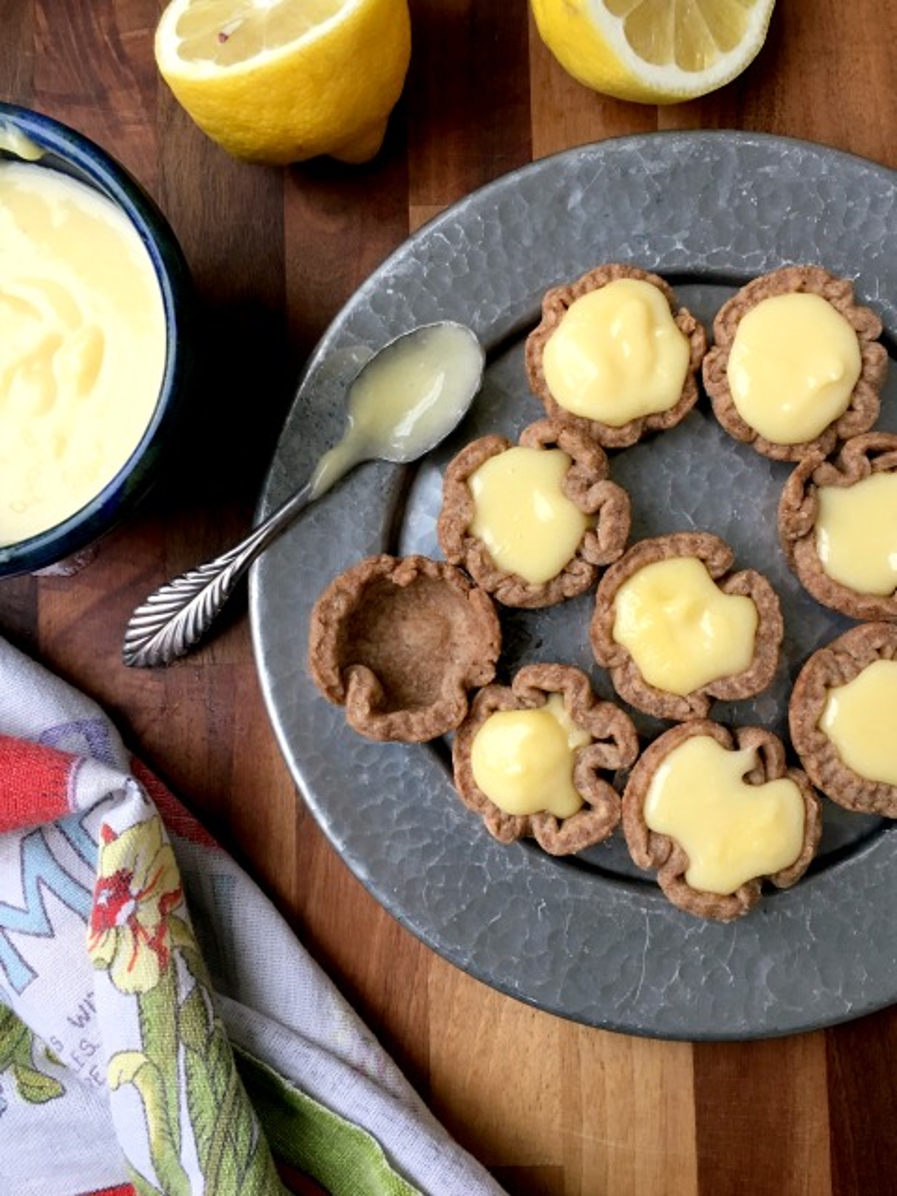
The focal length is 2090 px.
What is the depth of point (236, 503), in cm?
58.1
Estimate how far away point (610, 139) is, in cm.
56.3
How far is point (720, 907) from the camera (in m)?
0.547
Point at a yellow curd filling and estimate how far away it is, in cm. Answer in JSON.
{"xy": [724, 815], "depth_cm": 54.7}
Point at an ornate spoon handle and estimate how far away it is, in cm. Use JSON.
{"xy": [199, 595], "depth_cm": 55.8}
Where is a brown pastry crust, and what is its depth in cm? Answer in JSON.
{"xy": [677, 854], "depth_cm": 54.9}
